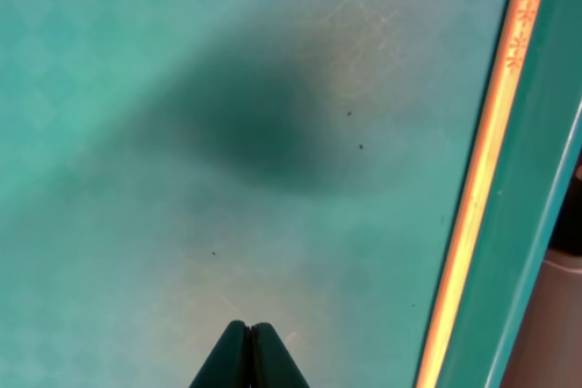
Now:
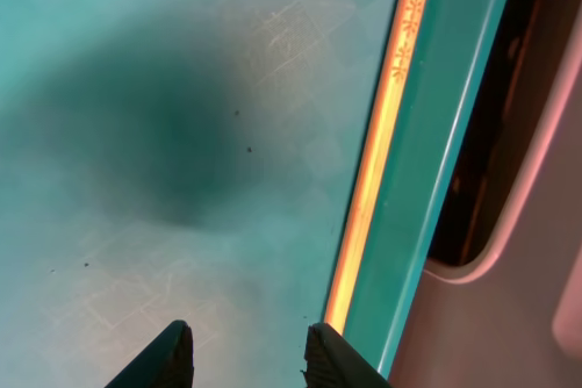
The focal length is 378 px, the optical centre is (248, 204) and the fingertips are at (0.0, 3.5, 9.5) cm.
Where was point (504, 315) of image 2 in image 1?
out of view
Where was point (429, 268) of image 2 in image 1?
[550, 259]
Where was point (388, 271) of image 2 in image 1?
[504, 260]
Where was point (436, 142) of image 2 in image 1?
[557, 130]
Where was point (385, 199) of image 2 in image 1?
[499, 188]
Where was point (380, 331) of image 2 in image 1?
[496, 321]
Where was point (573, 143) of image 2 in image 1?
out of view
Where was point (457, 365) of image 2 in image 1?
out of view
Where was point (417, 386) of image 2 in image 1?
[539, 380]
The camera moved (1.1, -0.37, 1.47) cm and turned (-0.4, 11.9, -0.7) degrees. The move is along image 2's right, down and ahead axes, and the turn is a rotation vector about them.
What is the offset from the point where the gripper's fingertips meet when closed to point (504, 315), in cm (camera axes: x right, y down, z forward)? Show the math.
Same point in image 1: out of view, so can't triangulate
Depth by eye: about 9.8 cm
Right of the camera = (x - centre x) * depth / focal length = (504 - 248) * 9.8 / 378 = 6.6 cm
Down from the camera = (y - centre y) * depth / focal length = (315 - 204) * 9.8 / 378 = 2.9 cm
Offset = (right, down, depth) - fingertips = (6.6, 2.9, 9.8) - (0.0, 3.5, 9.5) = (6.6, -0.6, 0.3) cm
Between the fingers? no
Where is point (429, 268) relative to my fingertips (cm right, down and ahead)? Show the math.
Same point in image 1: (550, 259)
Lens distortion: small
With the camera's turn undone = (550, 259) rotated by (0.4, -11.9, 0.7) degrees = (438, 252)
Shift in y = 252 - 268 = -16 px
Pixels from centre = 252 - 204 = 48 px
Depth = (focal length * move down - pixels from centre * move ahead) / shift = (378 * (-0.37) - 48 * 1.47) / (-16) = (-139.86 - 70.56) / (-16) = -210.42 / (-16) = 13.2 cm
Right of the camera = (x - centre x) * depth / focal length = (429 - 248) * 13.2 / 378 = 6.3 cm
Down from the camera = (y - centre y) * depth / focal length = (268 - 204) * 13.2 / 378 = 2.2 cm
Offset = (right, down, depth) - fingertips = (6.3, 2.2, 13.2) - (0.0, 3.5, 9.5) = (6.3, -1.3, 3.7) cm
Between the fingers? no
